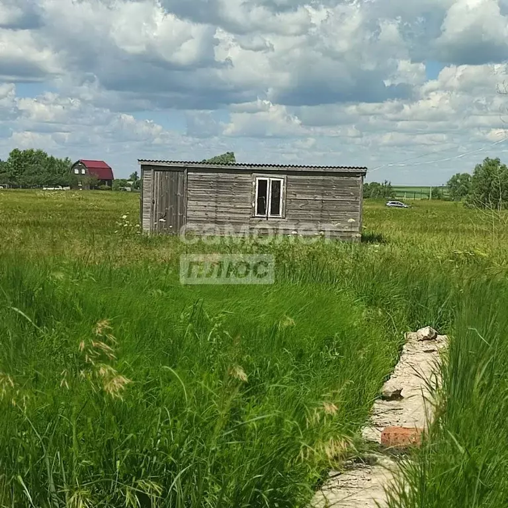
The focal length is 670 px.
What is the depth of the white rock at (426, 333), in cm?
799.6
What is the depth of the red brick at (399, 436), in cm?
460.9
